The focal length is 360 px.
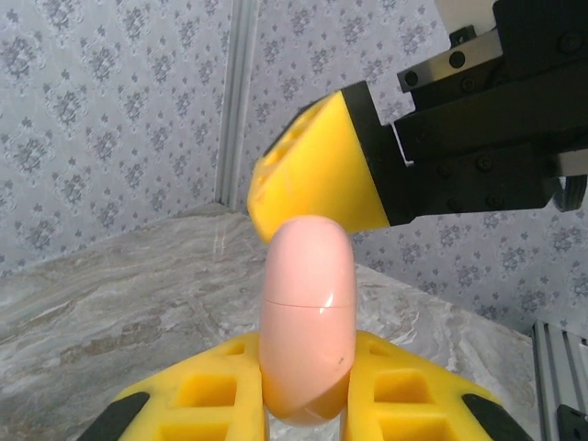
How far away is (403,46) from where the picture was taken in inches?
25.51

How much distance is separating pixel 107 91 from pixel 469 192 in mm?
615

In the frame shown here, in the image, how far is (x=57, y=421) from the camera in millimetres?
346

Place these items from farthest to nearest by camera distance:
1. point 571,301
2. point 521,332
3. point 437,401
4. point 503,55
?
point 521,332 > point 571,301 > point 503,55 > point 437,401

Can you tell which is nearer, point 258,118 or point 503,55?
point 503,55

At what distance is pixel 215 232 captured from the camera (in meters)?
0.74

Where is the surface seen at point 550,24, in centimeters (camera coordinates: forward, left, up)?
(9.8, -6.9, 5.4)

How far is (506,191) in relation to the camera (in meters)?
0.13

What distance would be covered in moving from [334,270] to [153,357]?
43.5 centimetres

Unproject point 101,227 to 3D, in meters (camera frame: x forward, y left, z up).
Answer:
(0.655, 0.360, -0.012)

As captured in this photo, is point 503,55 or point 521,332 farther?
point 521,332

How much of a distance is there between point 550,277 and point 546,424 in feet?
0.91

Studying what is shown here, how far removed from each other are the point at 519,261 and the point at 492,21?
64.4 centimetres

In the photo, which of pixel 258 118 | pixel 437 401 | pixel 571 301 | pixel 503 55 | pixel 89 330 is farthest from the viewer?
pixel 258 118

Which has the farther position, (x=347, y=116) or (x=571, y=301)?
(x=571, y=301)

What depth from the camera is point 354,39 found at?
0.69 meters

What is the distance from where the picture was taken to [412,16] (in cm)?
62.8

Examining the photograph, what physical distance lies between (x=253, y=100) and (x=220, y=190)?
0.779ft

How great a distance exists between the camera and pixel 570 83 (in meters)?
0.10

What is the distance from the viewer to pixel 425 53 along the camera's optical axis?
0.63 metres

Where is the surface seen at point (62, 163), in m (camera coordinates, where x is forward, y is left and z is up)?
(0.557, 0.367, 0.090)

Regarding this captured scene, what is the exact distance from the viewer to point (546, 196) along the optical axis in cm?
12.1

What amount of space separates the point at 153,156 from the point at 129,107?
0.364 ft
